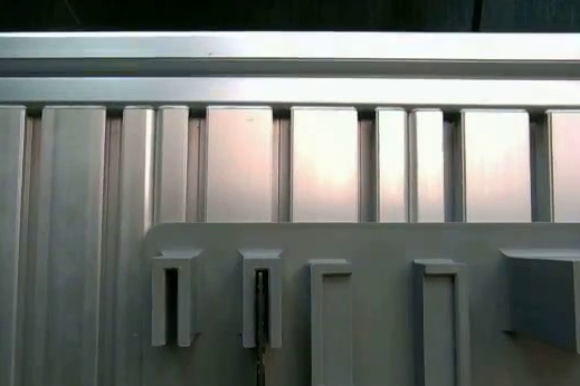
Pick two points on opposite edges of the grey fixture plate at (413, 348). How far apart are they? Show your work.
Real size ≈ 16.8 cm
Endpoints: (143, 348), (576, 348)
Size in the image = 576 − 143 = 433 px
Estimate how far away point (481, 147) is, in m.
0.204
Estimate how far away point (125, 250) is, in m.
0.204
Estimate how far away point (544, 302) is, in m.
0.170
